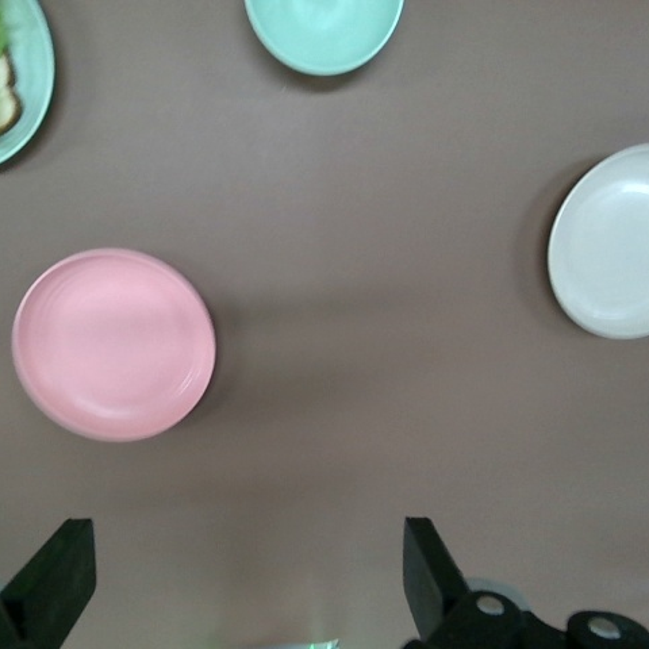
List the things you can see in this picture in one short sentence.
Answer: I can see a pink plate, a white dish, two mint-green dishes, one with food on it, and black gripper fingers.
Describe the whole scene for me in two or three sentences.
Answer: The camera looks down on a plain, smooth surface with several round dishes spread around it. A pink one is on the left, a white one is cut off by the right edge, and two mint-green ones are cut off along the top, with some food on the one in the corner. Black gripper parts show at the bottom left and bottom right.
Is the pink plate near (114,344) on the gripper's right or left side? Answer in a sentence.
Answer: Measured against the claw, the pink plate near (114,344) lies left.
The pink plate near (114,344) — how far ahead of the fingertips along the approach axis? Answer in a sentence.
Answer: The approach depth from the fingertips to the pink plate near (114,344) is about 0.384m.
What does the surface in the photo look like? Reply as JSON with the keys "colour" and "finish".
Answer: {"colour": "greyish brown", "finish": "smooth, with a slight sheen"}
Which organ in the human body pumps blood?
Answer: The heart
